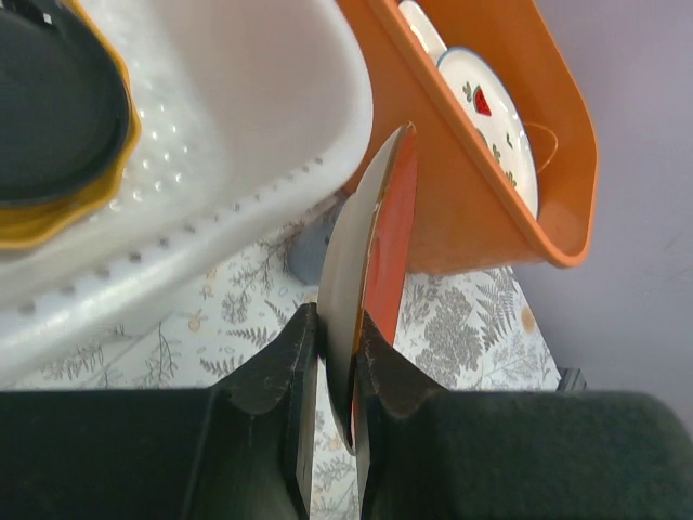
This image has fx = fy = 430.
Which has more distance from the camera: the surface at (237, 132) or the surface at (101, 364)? The surface at (237, 132).
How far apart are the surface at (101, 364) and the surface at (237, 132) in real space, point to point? About 19.0 cm.
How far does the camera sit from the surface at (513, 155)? About 48.7 cm.
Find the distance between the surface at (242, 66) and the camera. About 30.4 cm.
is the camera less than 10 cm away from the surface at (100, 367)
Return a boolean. False
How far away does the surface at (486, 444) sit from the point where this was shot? About 3.1 cm.
